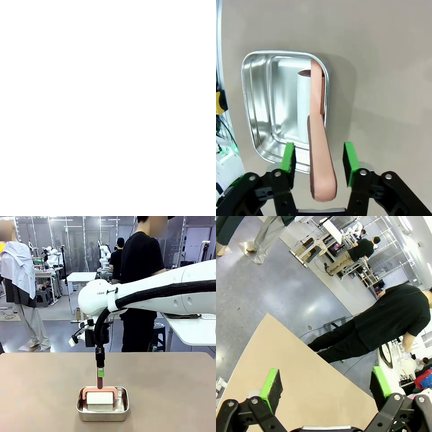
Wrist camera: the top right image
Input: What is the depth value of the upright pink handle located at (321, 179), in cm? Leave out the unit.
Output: 10.3
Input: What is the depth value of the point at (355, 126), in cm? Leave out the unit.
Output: 25.3
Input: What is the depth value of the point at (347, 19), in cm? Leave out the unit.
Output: 19.5
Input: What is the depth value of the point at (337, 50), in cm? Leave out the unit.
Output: 21.6
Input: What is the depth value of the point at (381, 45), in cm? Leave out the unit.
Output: 19.6
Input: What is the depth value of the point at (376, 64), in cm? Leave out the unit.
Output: 20.8
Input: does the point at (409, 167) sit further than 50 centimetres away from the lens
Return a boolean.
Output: False
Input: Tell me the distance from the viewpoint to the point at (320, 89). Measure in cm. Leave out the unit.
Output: 18.1
